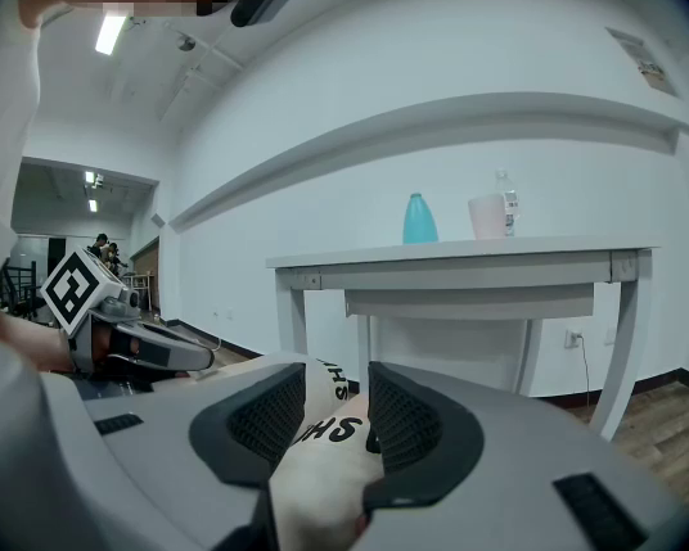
Operator: From the white table at pixel (x=467, y=254), how far is the teal container at pixel (x=418, y=218)? A rough figure will do.
Robot: About 19 cm
Operator: whats closer to the camera pixel (x=477, y=355) or the white table at pixel (x=467, y=254)
Robot: The white table at pixel (x=467, y=254)
Operator: Range to pixel (x=212, y=176)? A rough figure will do.
Robot: About 152 cm
Operator: Ranking the pale cup at pixel (x=486, y=216) and the teal container at pixel (x=418, y=218) by distance from the camera, which comes out farther?
Robot: The teal container
Operator: At what distance from the camera does pixel (x=239, y=220) appear? A rough figure will do.
Robot: About 152 cm
Operator: I want to know how far pixel (x=307, y=263) is from the camera. A rough figure will do.
Robot: About 39 cm
Operator: Compute the depth of pixel (x=233, y=288) in camera coordinates. A rough figure will do.
Robot: About 156 cm
